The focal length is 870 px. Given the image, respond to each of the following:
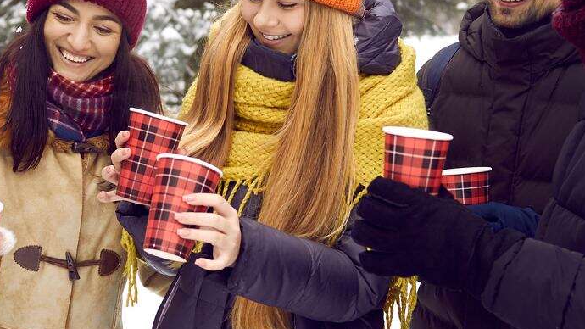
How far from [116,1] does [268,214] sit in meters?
0.80

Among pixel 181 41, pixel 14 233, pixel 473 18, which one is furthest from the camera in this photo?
pixel 181 41

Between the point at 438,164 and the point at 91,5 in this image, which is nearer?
the point at 438,164

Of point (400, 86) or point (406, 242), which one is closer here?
point (406, 242)

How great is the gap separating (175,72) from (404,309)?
6.01 meters

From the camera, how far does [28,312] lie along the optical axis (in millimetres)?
2401

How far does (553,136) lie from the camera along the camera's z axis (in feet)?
8.15

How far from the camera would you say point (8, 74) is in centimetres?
256

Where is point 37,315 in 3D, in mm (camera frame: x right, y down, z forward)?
(-703, 414, 2404)

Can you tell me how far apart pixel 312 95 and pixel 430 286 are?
0.78 metres

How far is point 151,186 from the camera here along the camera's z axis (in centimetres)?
210

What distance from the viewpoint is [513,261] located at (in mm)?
1650

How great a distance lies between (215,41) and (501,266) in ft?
3.95

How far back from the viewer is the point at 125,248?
2.52 meters

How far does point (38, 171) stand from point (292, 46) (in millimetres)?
799

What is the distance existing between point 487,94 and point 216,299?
3.44 ft

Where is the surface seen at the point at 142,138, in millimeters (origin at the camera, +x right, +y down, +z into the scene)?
(-361, -62, 2078)

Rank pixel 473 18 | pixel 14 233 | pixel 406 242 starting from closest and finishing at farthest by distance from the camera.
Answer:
pixel 406 242
pixel 14 233
pixel 473 18

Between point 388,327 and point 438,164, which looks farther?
point 388,327

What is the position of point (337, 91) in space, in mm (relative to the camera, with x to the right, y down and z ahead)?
(120, -197, 2337)

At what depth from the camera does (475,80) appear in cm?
271

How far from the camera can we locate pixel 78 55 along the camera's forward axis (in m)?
2.53

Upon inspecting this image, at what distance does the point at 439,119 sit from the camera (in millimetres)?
2762
